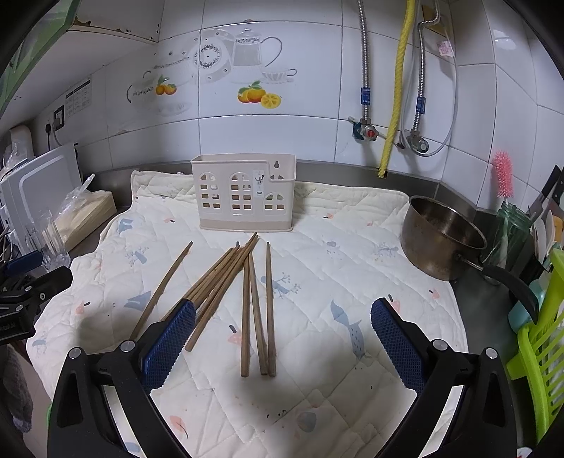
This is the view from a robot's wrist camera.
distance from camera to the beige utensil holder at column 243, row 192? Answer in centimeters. 38.1 cm, roughly.
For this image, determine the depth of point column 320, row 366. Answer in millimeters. Around 202 mm.
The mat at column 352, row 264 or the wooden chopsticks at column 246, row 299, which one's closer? It looks like the wooden chopsticks is nearer.
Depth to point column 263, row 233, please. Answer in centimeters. Somewhere near 42.4 cm.
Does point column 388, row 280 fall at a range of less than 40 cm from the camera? yep
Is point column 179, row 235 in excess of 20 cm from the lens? yep
